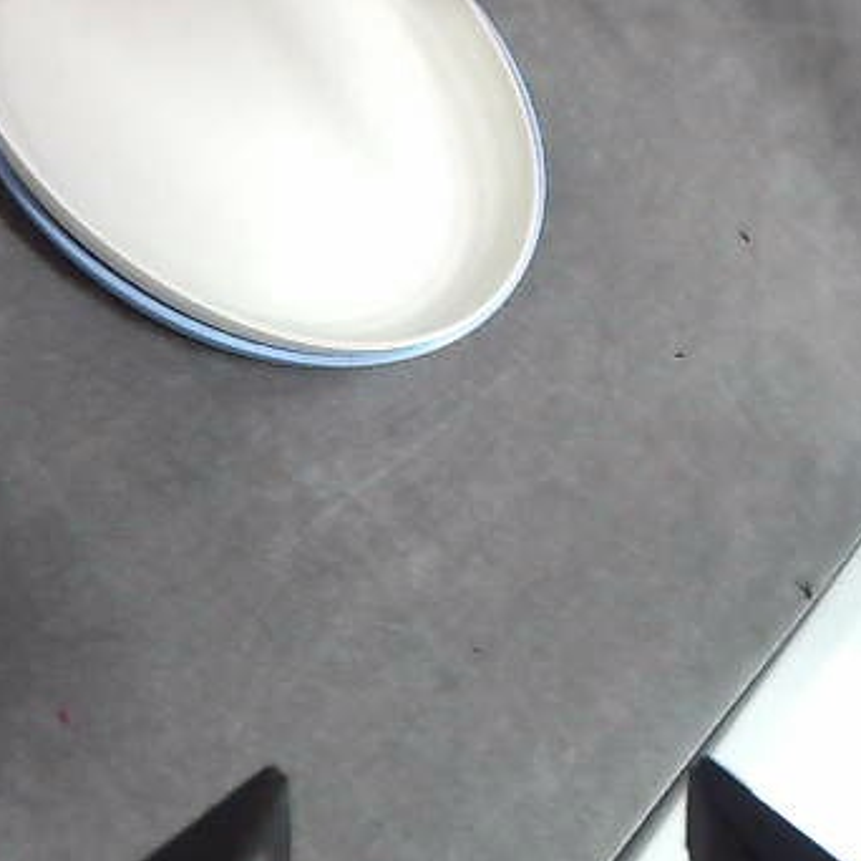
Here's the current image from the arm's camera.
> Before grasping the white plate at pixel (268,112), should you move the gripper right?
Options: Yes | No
No
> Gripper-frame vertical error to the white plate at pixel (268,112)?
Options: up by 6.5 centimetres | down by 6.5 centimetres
up by 6.5 centimetres
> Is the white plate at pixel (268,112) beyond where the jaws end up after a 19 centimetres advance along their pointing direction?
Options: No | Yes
Yes
